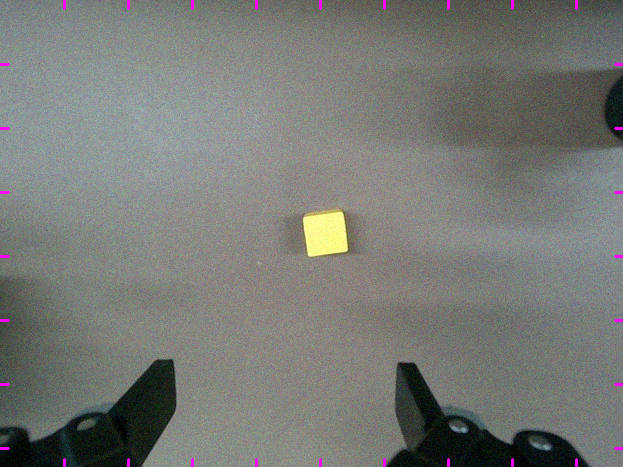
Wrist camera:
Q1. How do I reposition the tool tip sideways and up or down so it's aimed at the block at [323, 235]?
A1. right by 1 in, up by 1 in

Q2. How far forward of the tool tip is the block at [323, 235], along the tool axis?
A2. approx. 12 in

